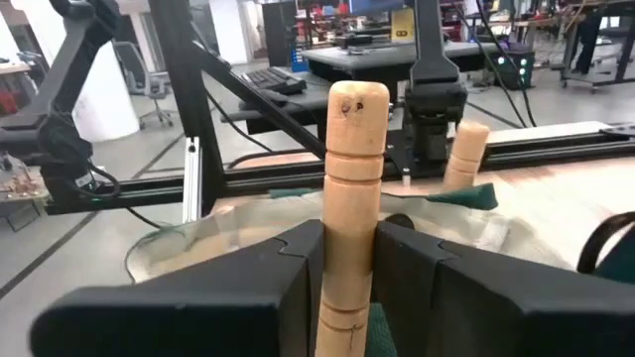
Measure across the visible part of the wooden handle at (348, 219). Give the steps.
True span ≈ 1.7 cm
Edge pixels: (322, 218), (377, 221)
Apparent span = √((377 - 322)² + (221 - 218)²) = 55 px
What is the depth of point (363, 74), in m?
0.83
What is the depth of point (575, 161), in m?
0.53
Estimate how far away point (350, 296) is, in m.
0.10
